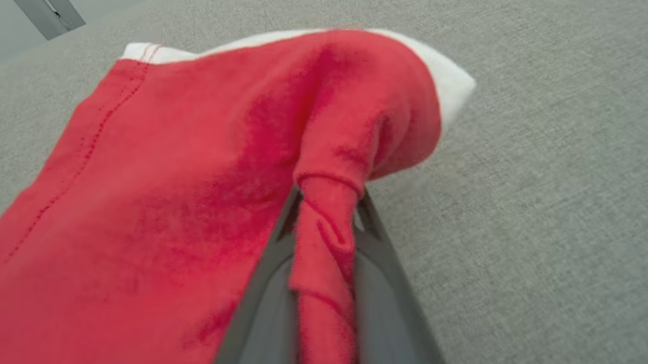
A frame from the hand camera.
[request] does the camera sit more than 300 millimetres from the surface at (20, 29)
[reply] yep
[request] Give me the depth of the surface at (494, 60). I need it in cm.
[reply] approximately 19.2 centimetres
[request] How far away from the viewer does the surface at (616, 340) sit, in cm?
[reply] approximately 11.5 centimetres
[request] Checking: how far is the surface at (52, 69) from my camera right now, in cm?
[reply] approximately 28.5 centimetres
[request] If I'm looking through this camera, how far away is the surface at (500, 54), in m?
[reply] approximately 0.194 metres
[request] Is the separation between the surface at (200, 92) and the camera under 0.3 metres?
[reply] yep
